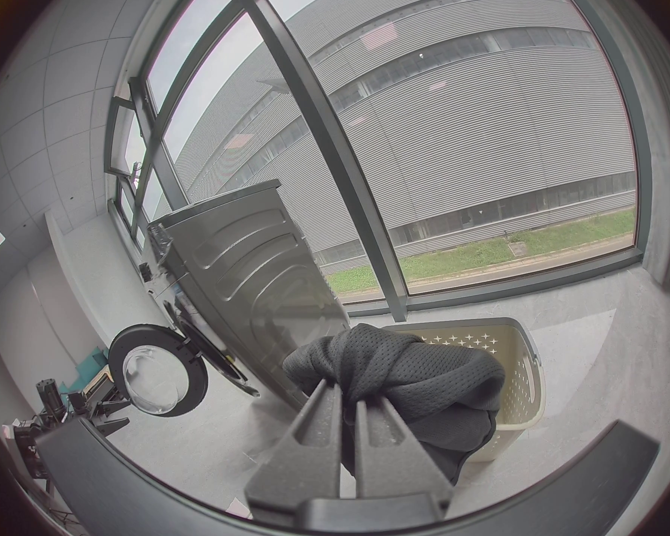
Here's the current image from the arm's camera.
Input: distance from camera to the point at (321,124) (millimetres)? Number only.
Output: 641
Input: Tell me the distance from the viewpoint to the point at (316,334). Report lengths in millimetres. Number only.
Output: 596
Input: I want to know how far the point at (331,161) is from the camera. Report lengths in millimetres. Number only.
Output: 706
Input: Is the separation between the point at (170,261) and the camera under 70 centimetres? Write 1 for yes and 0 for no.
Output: 1
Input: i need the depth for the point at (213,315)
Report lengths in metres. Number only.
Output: 0.36
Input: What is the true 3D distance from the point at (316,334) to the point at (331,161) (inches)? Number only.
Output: 25
